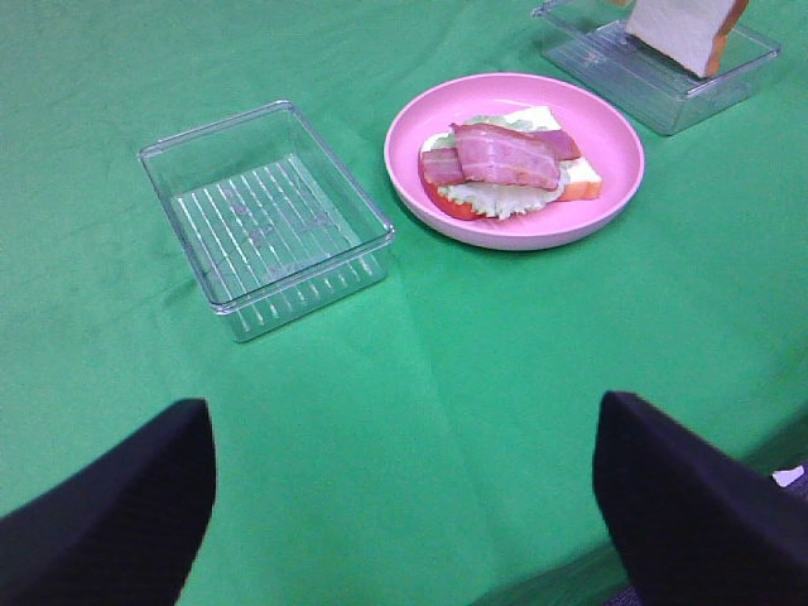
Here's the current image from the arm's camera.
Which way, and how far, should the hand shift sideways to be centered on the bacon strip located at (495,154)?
About 76 mm right.

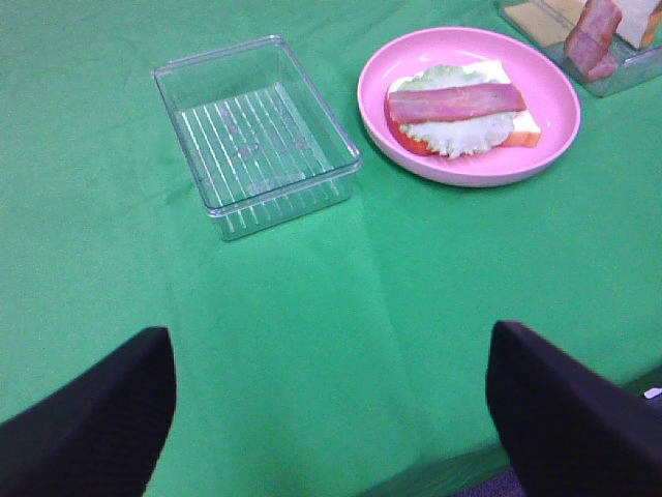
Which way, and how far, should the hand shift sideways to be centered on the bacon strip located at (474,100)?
About 143 mm right.

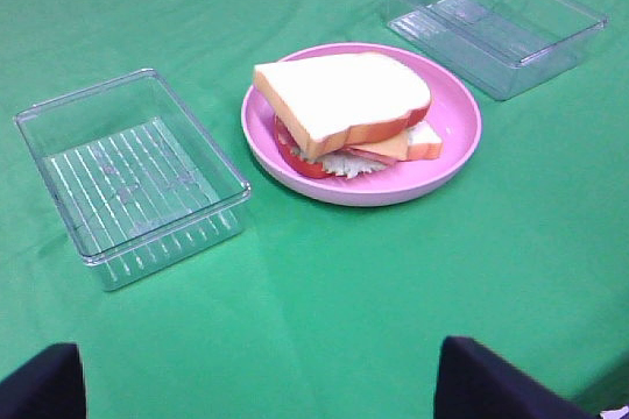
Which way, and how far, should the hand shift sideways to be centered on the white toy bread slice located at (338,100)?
About 73 mm right.

